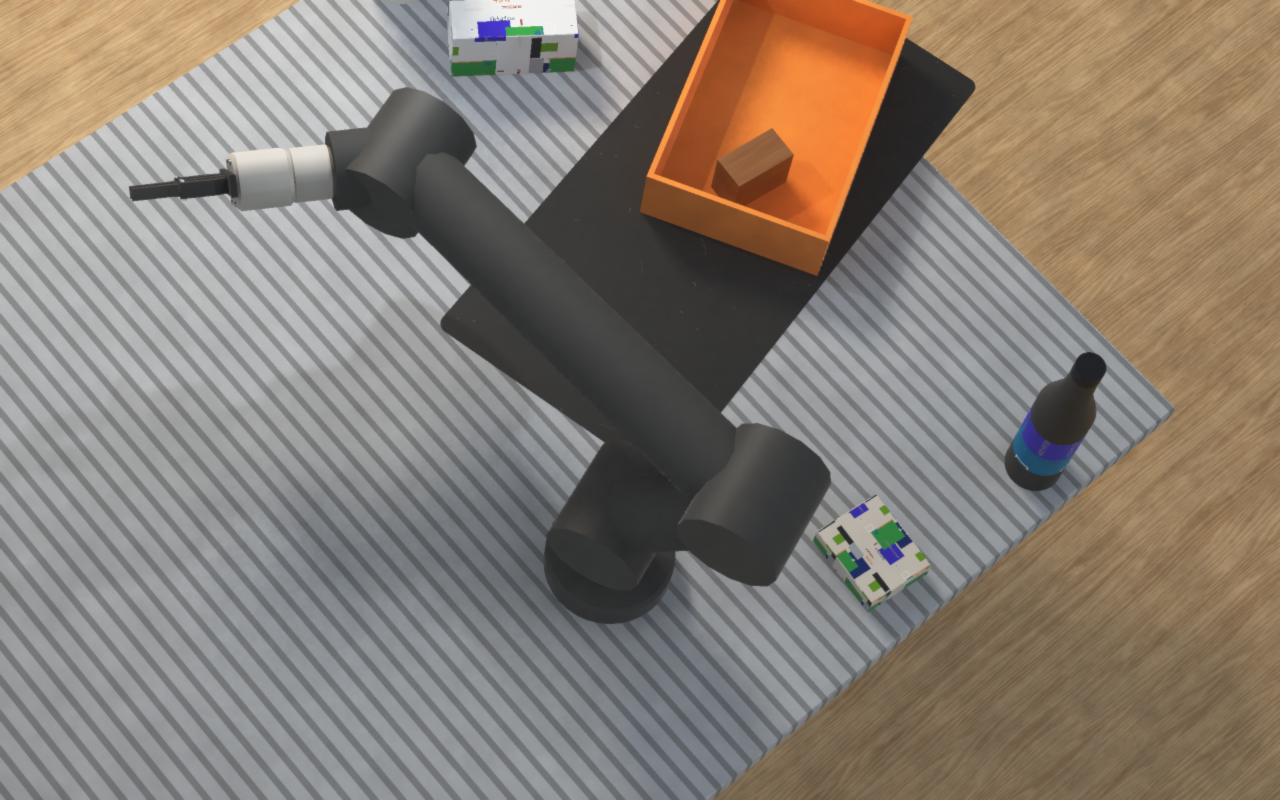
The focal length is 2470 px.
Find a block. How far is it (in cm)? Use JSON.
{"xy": [752, 169], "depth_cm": 258.4}
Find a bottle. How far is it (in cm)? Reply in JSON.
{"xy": [1055, 426], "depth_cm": 239.4}
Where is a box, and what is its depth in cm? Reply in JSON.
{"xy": [871, 553], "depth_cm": 244.9}
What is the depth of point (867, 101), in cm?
270.1
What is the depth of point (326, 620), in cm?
239.3
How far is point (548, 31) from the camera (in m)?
2.617
